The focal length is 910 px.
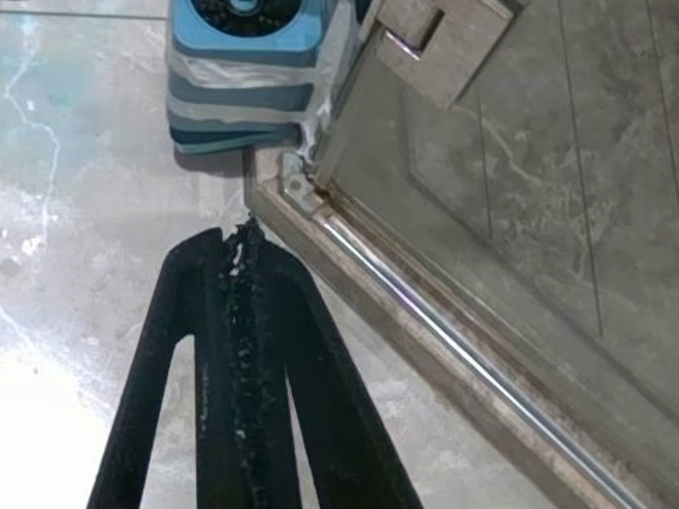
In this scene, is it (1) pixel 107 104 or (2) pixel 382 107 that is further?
(1) pixel 107 104

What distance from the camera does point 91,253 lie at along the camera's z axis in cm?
68.4

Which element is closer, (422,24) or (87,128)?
(422,24)

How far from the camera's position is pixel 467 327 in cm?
66.6

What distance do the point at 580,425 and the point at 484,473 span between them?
0.076 meters

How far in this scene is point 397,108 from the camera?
0.553 meters

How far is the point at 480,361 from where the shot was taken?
0.663 metres

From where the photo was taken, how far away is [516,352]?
25.82 inches

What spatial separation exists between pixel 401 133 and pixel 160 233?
22.5 cm

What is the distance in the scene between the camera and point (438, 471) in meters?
0.672

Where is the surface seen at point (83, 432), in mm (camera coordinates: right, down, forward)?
(-185, 129, 633)

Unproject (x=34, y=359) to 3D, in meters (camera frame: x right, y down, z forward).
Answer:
(-0.226, 0.078, 0.646)

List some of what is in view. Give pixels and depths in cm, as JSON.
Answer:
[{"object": "holder", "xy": [244, 51], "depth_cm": 57.3}]

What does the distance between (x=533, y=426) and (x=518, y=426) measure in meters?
0.010

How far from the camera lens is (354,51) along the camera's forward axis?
1.839 feet

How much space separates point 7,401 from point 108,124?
0.794ft

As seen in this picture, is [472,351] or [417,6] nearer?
[417,6]

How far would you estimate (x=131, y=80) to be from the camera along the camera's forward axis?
0.746m
